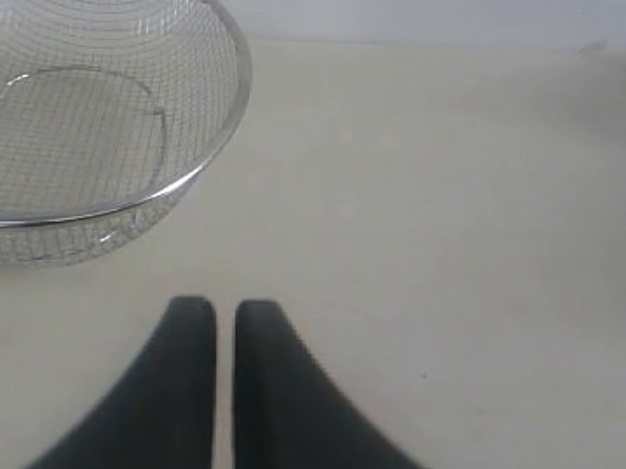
Distance of pixel 309,271 from the lens? No need to be exact. Tell me briefly.
Answer: Roughly 18 inches from the viewpoint.
What's the depth to pixel 529,37? No need to be exact. Tell me briefly.
Answer: 28 inches or so.
Judging from the image, how far is pixel 34,346 from pixel 445,37? No need to be exact. Tell me briefly.
Answer: Somewhere around 18 inches.
What's the depth of pixel 602,347 in this frame? No need to be exact. Tell me briefly.
Answer: Somewhere near 17 inches.
camera to pixel 445,37 distance pls
No need to be exact. Tell me briefly.
Answer: Roughly 28 inches.
